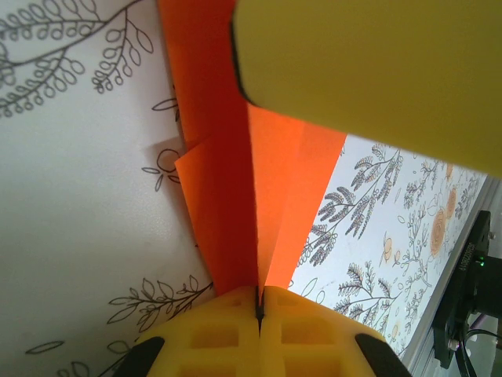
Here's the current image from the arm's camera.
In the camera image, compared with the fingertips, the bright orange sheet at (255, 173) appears higher.
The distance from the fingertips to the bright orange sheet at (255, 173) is 4 centimeters.
